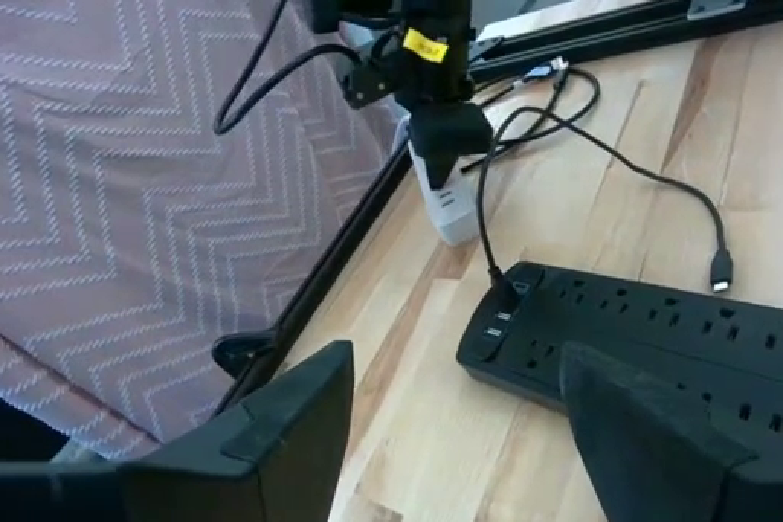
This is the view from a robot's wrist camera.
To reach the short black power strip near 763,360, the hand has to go right.
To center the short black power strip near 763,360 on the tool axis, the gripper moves 17.0 cm right and 7.2 cm down.
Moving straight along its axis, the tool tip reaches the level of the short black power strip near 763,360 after 12.6 cm.
